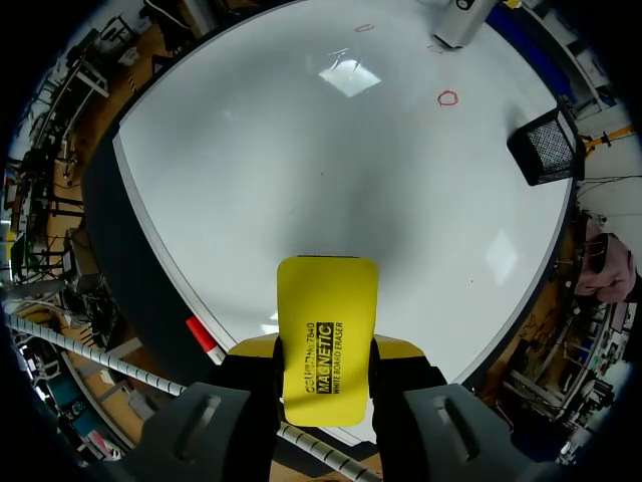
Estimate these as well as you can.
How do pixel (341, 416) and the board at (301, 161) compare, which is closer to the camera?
Pixel (341, 416) is nearer.
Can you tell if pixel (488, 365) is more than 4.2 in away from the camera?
Yep
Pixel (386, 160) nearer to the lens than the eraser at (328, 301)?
Nope
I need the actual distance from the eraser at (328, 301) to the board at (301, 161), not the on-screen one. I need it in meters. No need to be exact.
Around 0.13 m, point to point.
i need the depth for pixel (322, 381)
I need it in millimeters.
Around 87 mm.
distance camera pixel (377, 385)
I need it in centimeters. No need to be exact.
I'd estimate 7 cm.
